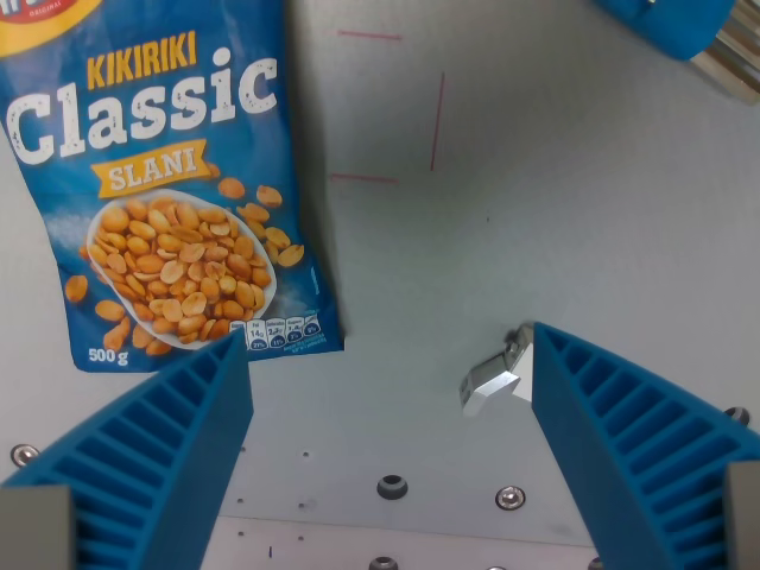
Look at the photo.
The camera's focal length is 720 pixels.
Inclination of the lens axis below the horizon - 66 deg
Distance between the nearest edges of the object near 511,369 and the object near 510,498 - 2.8 in
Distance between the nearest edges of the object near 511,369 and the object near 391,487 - 2.6 in
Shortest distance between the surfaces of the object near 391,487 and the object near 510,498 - 2.1 in
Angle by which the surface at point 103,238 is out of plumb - 75 deg
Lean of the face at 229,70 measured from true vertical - 82 deg
